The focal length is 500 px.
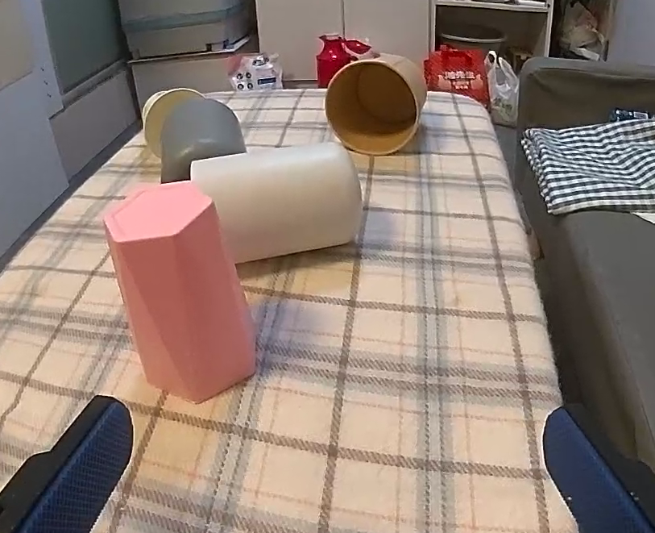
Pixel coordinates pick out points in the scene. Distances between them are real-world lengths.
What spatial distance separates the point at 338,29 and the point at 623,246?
1517 mm

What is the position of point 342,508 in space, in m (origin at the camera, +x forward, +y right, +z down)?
(0.195, 0.006, 0.103)

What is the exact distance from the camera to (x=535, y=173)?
2.918ft

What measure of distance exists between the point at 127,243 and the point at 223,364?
0.263ft

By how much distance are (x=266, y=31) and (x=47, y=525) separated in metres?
2.047

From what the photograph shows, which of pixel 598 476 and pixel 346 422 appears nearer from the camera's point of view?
pixel 598 476

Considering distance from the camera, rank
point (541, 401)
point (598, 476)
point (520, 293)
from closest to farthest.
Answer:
point (598, 476)
point (541, 401)
point (520, 293)

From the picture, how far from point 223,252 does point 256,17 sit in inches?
82.51

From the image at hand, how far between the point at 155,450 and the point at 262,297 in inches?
4.69

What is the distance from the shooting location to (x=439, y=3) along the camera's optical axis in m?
1.695

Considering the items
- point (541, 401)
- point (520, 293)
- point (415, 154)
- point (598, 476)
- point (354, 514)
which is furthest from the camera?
point (415, 154)

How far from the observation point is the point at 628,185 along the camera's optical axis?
2.415 ft

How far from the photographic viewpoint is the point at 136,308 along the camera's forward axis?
216mm

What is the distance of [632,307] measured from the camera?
550 millimetres

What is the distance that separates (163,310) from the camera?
21.3cm

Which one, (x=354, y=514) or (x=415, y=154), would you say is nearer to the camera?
(x=354, y=514)

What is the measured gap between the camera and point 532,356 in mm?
252

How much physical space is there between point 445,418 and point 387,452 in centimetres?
3.4

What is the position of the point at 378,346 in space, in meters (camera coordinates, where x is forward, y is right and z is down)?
(0.267, 0.027, 0.043)

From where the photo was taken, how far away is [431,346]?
265mm

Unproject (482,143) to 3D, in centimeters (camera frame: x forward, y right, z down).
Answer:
(45.7, 15.1, -11.9)

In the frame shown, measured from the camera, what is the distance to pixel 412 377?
0.248 m

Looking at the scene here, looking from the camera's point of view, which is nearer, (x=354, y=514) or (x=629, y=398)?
(x=354, y=514)
